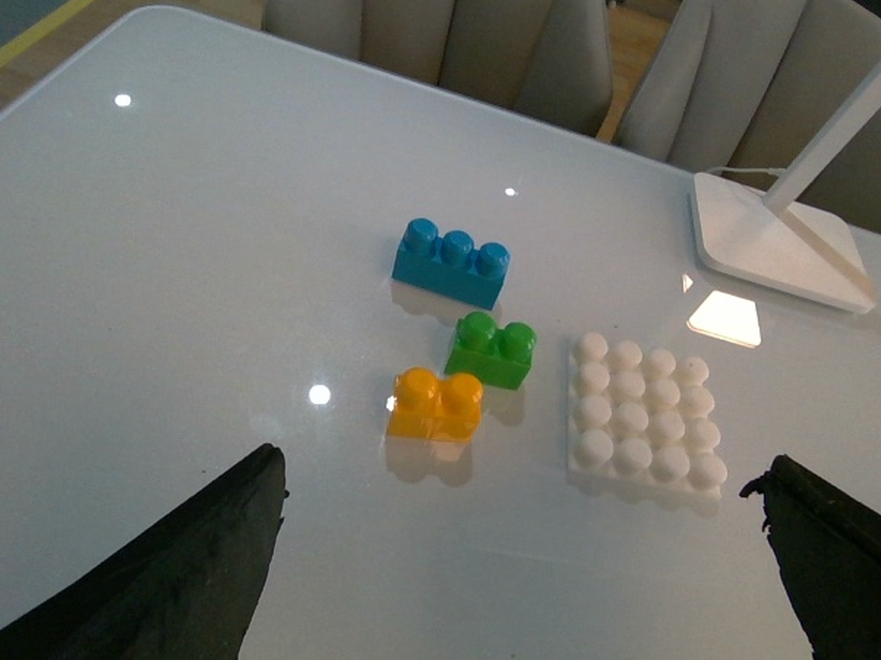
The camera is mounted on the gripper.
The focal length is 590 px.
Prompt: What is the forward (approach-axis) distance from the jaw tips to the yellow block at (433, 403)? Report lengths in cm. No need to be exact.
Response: 25

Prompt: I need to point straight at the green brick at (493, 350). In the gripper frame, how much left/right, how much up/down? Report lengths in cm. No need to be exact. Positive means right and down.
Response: 1, 16

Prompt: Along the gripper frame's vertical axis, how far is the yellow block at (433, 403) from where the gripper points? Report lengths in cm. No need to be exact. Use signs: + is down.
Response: 17

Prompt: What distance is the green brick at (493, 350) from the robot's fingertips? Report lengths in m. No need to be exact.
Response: 0.35

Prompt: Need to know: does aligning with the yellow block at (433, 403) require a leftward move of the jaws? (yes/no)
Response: Yes

